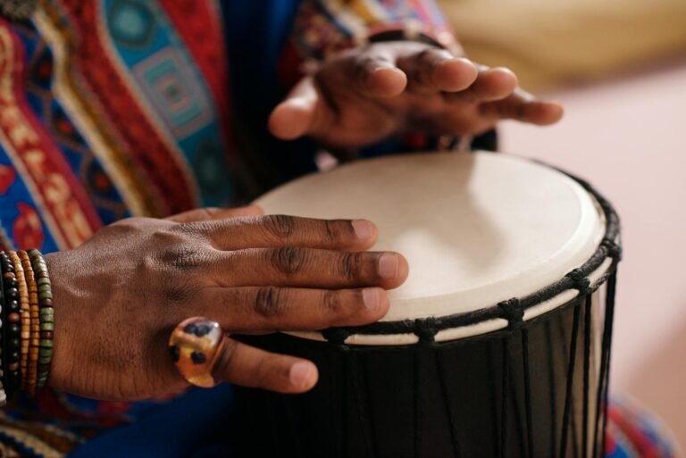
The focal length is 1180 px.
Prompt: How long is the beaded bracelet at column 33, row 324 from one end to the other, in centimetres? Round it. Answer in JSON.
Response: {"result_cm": 7}

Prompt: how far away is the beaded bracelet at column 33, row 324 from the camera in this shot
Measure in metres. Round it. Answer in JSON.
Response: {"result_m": 0.57}

